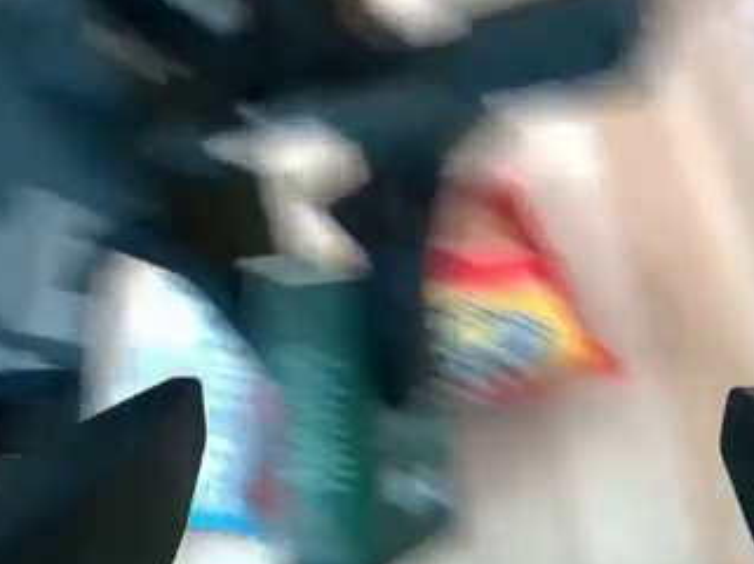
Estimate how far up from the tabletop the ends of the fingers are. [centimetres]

To bring its tips level with the tabletop, the hand must descend 19.1 cm.

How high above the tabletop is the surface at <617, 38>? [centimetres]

Relative to the tabletop, the height of the surface at <617, 38> is 18.7 cm.

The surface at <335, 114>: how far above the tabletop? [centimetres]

Measured up from the tabletop, the surface at <335, 114> is at 18.2 cm.

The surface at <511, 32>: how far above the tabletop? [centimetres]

Measured up from the tabletop, the surface at <511, 32> is at 19.1 cm.

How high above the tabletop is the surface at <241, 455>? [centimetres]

Measured up from the tabletop, the surface at <241, 455> is at 3.0 cm.

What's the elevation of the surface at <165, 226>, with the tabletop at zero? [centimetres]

The surface at <165, 226> is 17.8 cm above the tabletop.

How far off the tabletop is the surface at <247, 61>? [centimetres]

The surface at <247, 61> is 19.7 cm above the tabletop.

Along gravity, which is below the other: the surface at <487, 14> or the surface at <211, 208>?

Of the surface at <487, 14> and the surface at <211, 208>, the surface at <211, 208> is lower.

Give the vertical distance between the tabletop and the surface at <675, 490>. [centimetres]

Relative to the tabletop, the height of the surface at <675, 490> is 0.0 cm.

